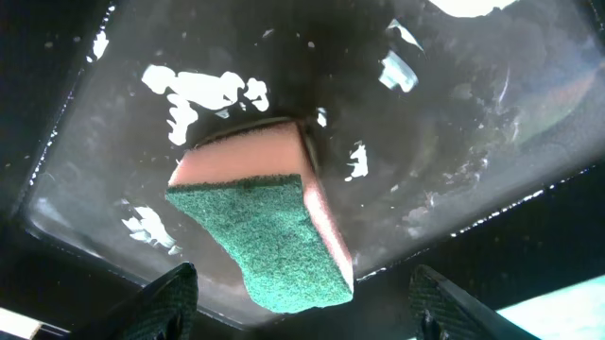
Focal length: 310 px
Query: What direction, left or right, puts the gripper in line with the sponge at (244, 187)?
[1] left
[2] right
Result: 1
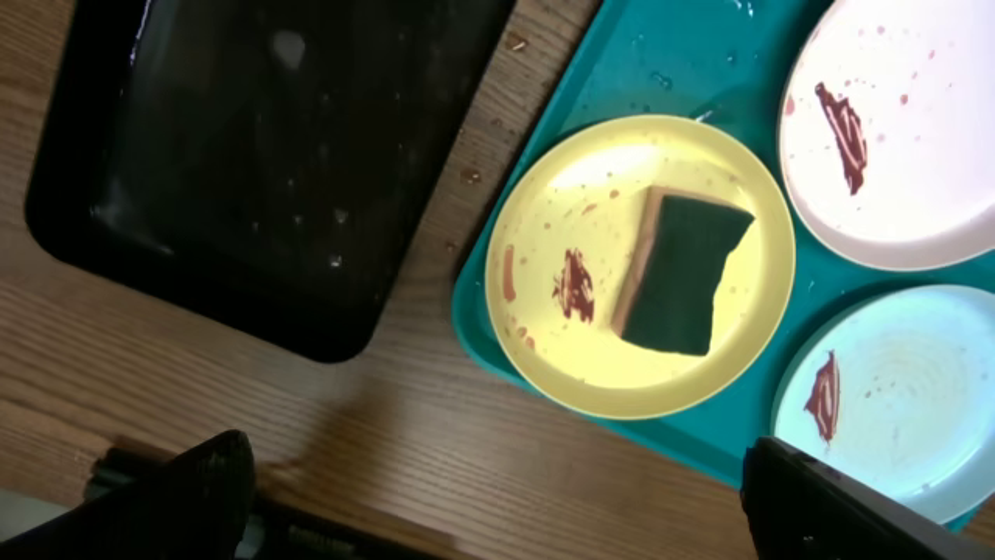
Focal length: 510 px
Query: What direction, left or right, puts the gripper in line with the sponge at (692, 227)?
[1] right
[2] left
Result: 1
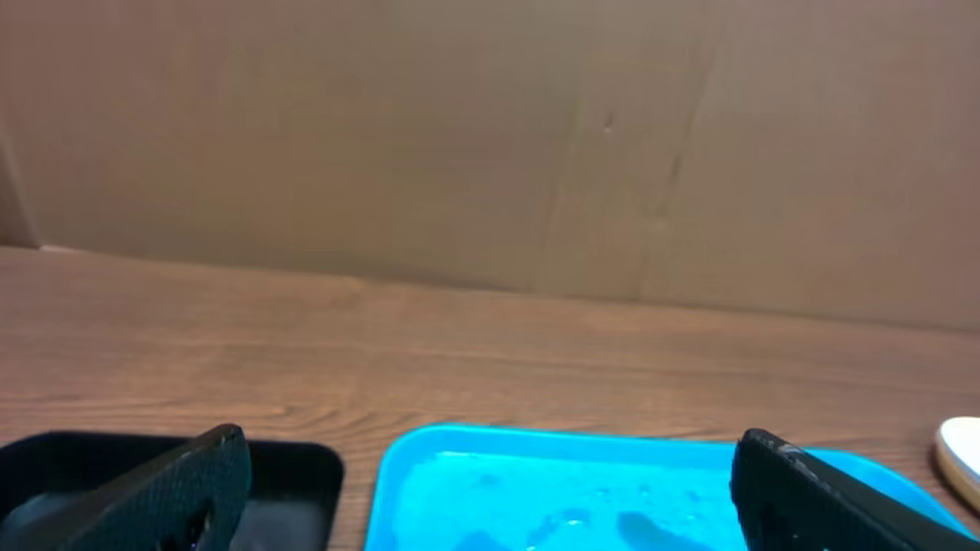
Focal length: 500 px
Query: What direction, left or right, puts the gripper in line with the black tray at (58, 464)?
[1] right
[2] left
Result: 2
